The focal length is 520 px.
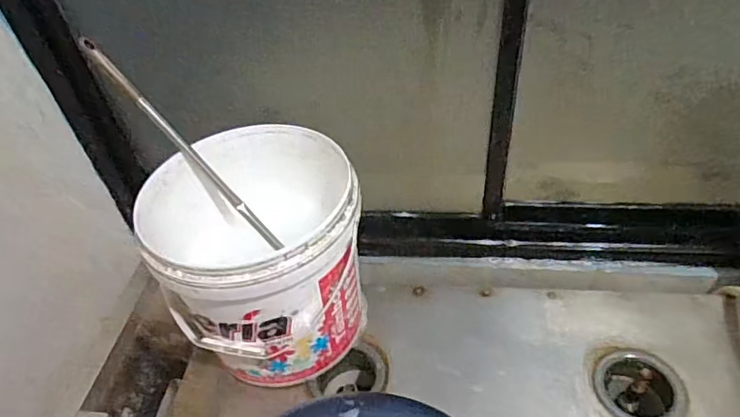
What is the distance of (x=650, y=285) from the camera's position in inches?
37.45

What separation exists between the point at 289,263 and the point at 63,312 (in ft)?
2.515

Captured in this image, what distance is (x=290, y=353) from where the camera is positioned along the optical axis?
776 mm

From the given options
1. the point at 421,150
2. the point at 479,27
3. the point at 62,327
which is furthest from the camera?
the point at 62,327

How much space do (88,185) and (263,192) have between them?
45.8 cm

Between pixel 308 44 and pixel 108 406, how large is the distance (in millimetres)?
573

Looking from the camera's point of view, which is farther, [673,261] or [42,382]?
[42,382]

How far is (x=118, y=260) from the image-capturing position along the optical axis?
115.4 cm

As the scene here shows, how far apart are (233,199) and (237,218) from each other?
0.061 m

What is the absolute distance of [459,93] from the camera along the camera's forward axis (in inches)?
30.57

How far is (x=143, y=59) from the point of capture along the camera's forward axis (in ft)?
2.681

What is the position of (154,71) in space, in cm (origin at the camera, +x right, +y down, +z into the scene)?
(-33.5, -21.3, 81.4)

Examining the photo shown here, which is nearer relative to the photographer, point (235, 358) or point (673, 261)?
point (235, 358)

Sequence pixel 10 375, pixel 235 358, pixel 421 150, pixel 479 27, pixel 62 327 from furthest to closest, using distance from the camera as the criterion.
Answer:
pixel 62 327, pixel 10 375, pixel 421 150, pixel 235 358, pixel 479 27

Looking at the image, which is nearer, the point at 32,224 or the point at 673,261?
the point at 673,261

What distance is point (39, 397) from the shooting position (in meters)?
1.081

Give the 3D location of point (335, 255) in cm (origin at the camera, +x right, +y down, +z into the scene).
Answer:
(-4.6, 6.3, 69.9)

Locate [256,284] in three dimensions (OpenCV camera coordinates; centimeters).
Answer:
(-14.1, 9.5, 65.1)

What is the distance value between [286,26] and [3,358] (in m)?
0.835

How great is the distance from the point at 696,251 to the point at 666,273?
64 millimetres

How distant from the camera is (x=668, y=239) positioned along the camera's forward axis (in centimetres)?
92.5

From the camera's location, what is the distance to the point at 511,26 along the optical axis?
0.697 meters

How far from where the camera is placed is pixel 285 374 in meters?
0.801
